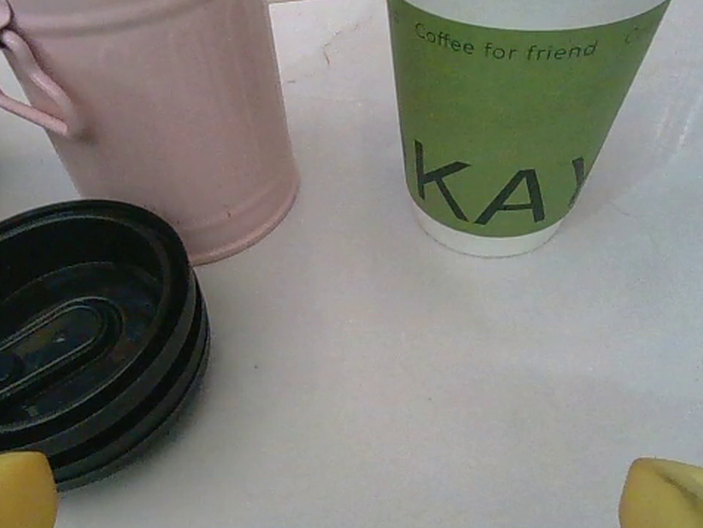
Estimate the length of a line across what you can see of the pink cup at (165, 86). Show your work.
True span ≈ 8.9 cm
Opposite edges: (12, 112), (277, 68)
Apparent span = sqrt((277 - 12)^2 + (112 - 68)^2) = 269 px
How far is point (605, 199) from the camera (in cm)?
23.4
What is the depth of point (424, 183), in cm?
20.5
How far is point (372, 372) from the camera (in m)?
0.190
